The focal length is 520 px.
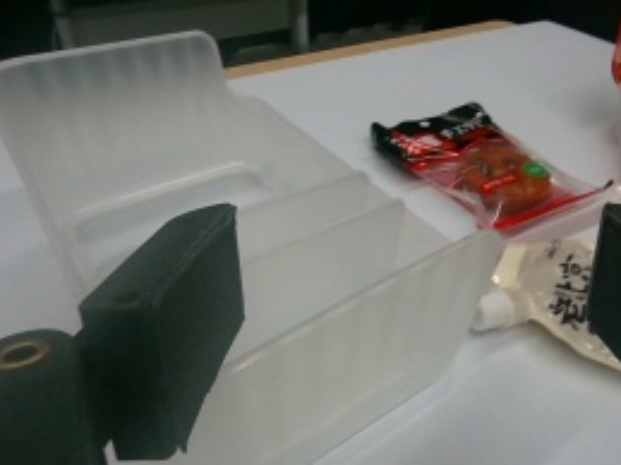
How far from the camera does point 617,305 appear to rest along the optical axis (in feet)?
0.287

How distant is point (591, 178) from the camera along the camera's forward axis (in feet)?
1.196

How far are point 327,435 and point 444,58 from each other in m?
0.471

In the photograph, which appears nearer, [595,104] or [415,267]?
[415,267]

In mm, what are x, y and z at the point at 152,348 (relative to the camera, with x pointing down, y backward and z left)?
(16, -73, 21)

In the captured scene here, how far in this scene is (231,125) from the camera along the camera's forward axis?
35.6 cm

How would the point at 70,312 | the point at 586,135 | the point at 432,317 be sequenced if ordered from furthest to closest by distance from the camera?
the point at 586,135, the point at 70,312, the point at 432,317

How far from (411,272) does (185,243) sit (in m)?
0.082

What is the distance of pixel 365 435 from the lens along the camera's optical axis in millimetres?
211

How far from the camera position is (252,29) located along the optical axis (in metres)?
1.892

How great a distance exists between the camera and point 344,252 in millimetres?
234

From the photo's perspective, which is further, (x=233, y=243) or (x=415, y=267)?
(x=415, y=267)

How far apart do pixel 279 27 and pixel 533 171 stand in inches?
69.23

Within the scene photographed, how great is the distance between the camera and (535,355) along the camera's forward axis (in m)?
0.239

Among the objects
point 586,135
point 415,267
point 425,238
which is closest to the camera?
point 415,267

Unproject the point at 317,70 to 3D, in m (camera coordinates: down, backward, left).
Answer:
(-0.159, -0.520, -0.009)

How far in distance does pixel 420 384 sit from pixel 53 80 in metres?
0.242

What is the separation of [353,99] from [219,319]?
1.314 ft

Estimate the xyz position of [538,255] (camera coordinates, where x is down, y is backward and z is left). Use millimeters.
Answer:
(13, -280, -129)

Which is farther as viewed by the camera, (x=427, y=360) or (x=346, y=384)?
(x=427, y=360)

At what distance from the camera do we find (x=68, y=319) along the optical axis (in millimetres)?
268

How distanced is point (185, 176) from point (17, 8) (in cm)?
184.6

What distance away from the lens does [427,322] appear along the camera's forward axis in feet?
0.594
